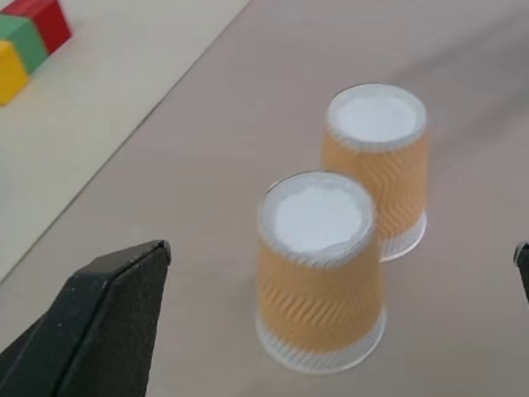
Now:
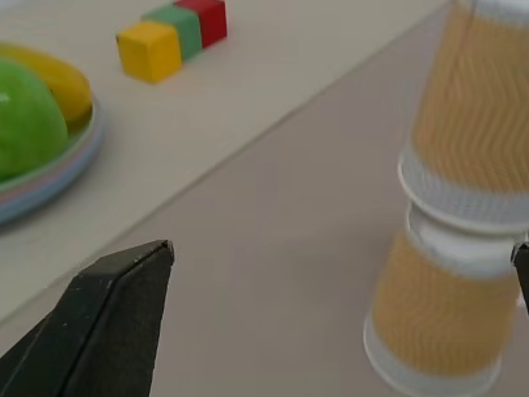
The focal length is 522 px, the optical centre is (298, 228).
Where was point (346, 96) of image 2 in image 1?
[206, 78]
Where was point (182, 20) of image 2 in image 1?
[16, 30]
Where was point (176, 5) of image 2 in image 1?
[5, 14]
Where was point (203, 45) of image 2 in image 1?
[48, 51]
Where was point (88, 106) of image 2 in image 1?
out of view
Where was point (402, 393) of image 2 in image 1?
[303, 373]
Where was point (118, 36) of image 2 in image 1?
out of view
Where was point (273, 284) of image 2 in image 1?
hidden
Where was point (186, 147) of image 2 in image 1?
[50, 170]
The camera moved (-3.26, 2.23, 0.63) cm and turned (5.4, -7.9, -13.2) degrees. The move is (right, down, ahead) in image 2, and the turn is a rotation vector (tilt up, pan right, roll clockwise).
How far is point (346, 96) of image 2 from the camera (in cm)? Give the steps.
In image 1: (206, 78)
Lens distortion: small
Corrected for the turn = (206, 78) rotated by (-5.4, 7.9, 13.2) degrees = (309, 123)
Disparity in x = 309 - 346 = -37 px
Pixels from centre = 309 - 298 = 11 px
Depth = (focal length * move right - pixels from centre * move ahead) / disparity = (522 * (-3.26) - 11 * 0.63) / (-37) = (-1701.72 - 6.93) / (-37) = -1708.65 / (-37) = 46.2 cm
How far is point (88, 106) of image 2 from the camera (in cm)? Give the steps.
In image 1: out of view, so can't triangulate
Estimated depth: about 38.3 cm
